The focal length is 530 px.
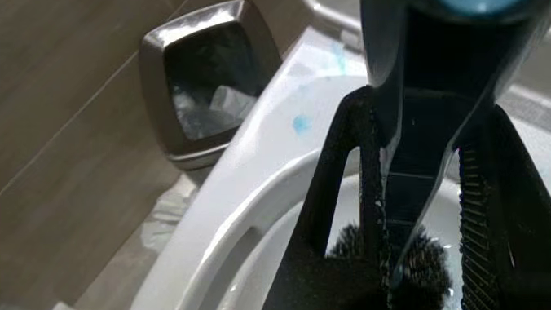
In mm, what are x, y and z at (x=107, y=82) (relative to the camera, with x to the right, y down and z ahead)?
(-225, -100, 763)

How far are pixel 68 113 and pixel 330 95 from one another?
0.408m

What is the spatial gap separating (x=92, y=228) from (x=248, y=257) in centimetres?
43.7

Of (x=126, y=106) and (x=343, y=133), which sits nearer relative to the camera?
(x=343, y=133)

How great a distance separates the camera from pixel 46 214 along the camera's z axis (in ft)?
2.601

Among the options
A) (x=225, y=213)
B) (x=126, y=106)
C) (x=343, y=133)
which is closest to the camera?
(x=343, y=133)

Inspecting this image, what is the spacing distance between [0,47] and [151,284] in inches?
14.14

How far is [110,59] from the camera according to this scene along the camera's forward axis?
0.748 m

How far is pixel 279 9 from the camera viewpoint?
0.945m

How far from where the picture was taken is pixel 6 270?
0.786 meters

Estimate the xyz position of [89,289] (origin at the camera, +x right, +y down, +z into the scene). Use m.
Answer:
(-0.293, 0.216, 0.918)

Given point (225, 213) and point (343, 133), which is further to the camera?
point (225, 213)

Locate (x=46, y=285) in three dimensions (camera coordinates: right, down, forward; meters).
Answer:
(-0.333, 0.192, 0.855)

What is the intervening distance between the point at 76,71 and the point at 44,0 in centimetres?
10.2

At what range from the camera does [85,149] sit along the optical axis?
2.589 feet

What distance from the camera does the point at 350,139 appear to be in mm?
107

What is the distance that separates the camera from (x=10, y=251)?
0.776m

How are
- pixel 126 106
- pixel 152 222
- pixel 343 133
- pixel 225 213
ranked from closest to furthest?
pixel 343 133, pixel 225 213, pixel 126 106, pixel 152 222

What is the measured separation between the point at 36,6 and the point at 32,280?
15.88 inches

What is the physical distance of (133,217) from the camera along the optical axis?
3.037ft

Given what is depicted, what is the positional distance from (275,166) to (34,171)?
0.414 meters

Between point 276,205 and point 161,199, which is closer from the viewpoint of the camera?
point 276,205

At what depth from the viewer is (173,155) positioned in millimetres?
648
